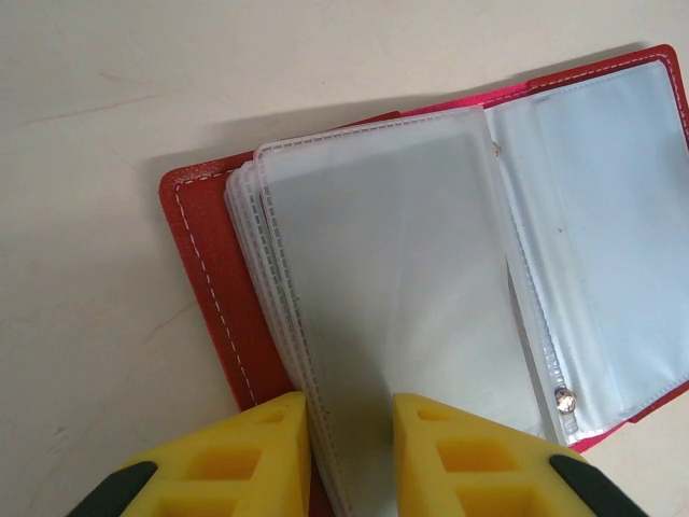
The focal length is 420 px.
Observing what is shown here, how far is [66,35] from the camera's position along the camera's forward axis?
8.7cm

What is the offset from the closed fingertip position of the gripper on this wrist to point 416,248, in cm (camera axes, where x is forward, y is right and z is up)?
(0.2, 1.4, 3.7)

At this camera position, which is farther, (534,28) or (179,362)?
(534,28)

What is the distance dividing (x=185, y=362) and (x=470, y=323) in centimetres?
6.5

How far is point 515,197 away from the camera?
0.111 meters

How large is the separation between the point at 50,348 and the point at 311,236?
0.185 ft

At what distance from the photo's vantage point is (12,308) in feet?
0.267

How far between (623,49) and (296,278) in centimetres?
13.2

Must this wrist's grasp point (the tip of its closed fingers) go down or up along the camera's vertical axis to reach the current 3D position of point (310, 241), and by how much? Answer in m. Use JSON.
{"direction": "up", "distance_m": 0.038}

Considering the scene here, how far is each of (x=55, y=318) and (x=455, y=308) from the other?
0.085m

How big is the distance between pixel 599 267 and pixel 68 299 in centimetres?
13.2

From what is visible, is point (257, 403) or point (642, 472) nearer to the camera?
point (257, 403)

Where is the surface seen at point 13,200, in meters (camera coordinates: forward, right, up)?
(0.082, -0.065, 0.011)

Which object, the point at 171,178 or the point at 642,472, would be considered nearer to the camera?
the point at 171,178

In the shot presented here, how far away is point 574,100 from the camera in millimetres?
120

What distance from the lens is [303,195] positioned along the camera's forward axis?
0.087m

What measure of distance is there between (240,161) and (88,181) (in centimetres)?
3.1

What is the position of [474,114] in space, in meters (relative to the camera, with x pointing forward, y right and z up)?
(0.106, 0.032, 0.036)

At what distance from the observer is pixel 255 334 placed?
91 millimetres

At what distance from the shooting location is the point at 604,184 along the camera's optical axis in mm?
122

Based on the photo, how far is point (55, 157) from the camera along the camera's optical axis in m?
0.085

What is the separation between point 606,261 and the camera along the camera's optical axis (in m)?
0.120

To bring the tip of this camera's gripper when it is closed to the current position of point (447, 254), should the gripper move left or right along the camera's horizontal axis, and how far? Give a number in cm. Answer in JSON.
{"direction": "right", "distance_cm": 2.2}

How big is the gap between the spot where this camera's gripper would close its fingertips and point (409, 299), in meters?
0.029

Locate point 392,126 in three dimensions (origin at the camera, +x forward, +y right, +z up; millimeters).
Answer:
(96, 11, 30)
